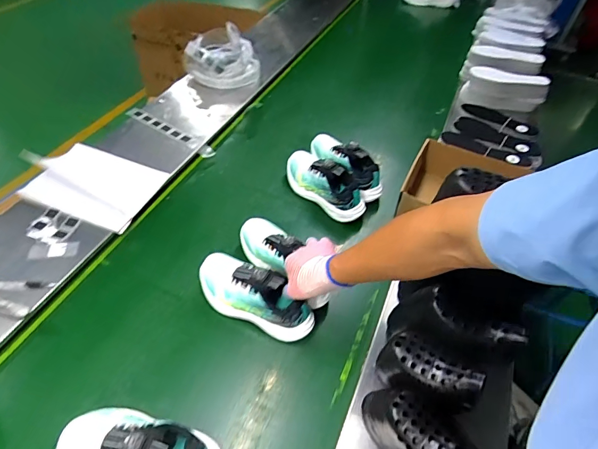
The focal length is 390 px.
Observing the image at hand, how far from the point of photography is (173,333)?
70.8 centimetres

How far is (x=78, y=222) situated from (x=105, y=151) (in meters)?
0.228

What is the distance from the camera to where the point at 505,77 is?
1179mm

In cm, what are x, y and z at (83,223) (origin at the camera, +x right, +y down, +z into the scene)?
(-45.7, -0.3, 82.0)

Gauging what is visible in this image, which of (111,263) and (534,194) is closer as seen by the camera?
(534,194)

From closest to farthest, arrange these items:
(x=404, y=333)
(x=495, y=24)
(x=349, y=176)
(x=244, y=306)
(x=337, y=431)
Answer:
(x=404, y=333) < (x=337, y=431) < (x=244, y=306) < (x=349, y=176) < (x=495, y=24)

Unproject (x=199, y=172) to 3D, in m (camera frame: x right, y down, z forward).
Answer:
(-0.254, -0.133, 0.991)

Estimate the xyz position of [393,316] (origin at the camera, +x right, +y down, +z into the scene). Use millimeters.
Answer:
(163, 159, 669)

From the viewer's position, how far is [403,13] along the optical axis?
1.773 m

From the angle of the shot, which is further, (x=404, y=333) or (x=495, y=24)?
(x=495, y=24)

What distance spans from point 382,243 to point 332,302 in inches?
11.69

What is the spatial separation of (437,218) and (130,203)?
690mm

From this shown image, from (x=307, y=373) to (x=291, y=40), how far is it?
168.4 centimetres

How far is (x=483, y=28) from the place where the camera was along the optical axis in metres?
1.465

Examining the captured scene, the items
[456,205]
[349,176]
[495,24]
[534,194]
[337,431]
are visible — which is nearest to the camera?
[534,194]

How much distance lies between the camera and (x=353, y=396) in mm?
633

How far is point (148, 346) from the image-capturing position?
2.273ft

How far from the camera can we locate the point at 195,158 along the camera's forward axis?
1001 millimetres

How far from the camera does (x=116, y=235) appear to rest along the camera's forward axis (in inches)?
32.11

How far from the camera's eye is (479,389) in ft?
1.550

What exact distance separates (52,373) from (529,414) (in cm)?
131.7

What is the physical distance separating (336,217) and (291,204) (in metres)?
0.120

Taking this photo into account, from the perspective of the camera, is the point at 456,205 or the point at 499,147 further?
the point at 499,147
